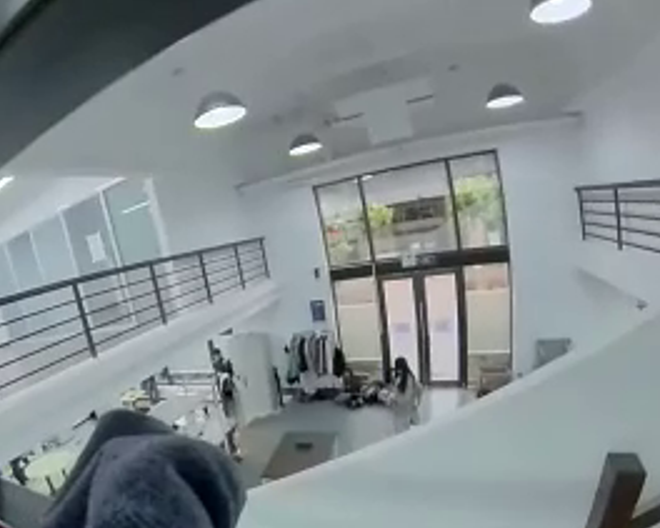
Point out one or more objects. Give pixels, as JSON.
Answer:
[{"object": "cloth", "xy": [153, 514]}]

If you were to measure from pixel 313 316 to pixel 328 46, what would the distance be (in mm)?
4971

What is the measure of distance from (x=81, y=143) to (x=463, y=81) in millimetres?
5362

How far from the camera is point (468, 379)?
25.637 feet

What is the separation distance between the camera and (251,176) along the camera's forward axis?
7.670 meters

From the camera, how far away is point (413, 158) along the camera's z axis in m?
7.459

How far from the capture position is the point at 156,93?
426.6 centimetres

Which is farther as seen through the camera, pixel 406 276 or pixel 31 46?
pixel 406 276

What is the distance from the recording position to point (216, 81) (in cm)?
484.3

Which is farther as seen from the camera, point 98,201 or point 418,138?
point 418,138

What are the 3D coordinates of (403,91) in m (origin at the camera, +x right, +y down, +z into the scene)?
(1.093, -2.351, 5.597)

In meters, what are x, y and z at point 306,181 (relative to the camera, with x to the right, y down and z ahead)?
(-0.421, -1.608, 7.845)

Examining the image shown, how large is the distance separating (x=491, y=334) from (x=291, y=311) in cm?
395.9

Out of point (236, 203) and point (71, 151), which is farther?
point (236, 203)

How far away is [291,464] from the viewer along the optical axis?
15.170 feet

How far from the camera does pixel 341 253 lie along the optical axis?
810.9cm

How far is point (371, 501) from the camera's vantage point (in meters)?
1.686

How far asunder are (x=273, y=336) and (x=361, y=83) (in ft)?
16.843
